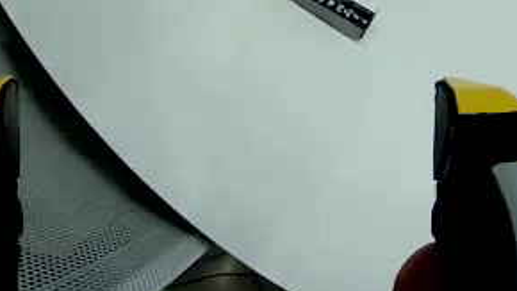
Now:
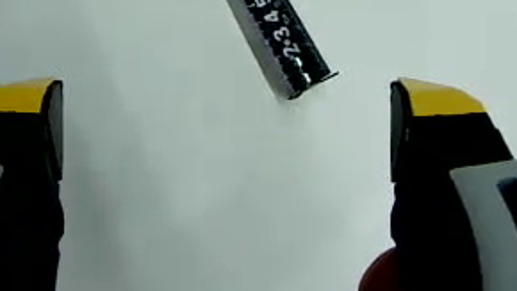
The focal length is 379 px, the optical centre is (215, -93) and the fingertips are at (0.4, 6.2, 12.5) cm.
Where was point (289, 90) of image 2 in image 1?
[359, 32]
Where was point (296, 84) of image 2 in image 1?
[361, 26]
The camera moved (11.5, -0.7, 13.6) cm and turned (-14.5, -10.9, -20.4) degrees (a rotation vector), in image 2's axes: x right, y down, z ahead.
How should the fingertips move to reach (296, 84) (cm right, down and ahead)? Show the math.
Same point in image 1: (361, 26)
Lens distortion: too large to triangulate
Depth by eye ≈ 16.3 cm
Right of the camera ≈ 3.9 cm
Down from the camera ≈ 8.4 cm
From the fingertips = (right, down, depth) - fingertips = (3.9, 8.4, 16.3) - (0.4, 6.2, 12.5) = (3.5, 2.2, 3.8) cm
Between the fingers? no
